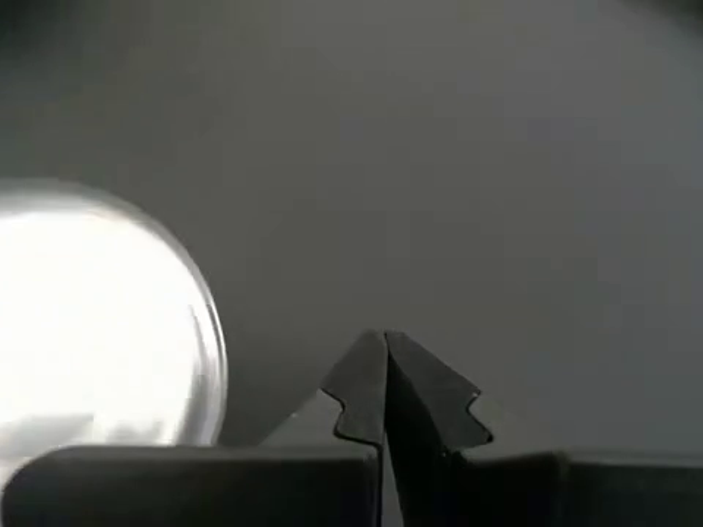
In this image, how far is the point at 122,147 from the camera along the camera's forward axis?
15.4 cm

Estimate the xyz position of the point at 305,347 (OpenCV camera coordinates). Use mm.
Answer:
(-15, 27, 152)

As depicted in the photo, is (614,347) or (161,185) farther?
(614,347)

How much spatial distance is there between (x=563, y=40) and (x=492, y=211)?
0.098m

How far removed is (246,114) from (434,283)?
0.294 feet

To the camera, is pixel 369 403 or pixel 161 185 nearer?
pixel 369 403

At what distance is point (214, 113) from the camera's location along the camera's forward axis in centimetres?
16.6

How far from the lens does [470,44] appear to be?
204 mm

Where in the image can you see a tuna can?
[25, 352]

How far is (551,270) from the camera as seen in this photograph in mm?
184

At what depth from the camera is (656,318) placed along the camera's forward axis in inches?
7.47

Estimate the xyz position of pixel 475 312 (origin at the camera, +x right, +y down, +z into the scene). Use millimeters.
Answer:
(44, 18, 171)

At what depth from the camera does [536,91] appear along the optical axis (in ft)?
0.676

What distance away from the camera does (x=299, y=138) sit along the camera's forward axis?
0.172 m

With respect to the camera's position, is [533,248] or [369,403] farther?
[533,248]

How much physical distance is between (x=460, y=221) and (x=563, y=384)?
0.069m

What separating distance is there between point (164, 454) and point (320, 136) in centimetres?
15.2

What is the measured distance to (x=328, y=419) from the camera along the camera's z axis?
6.5 centimetres
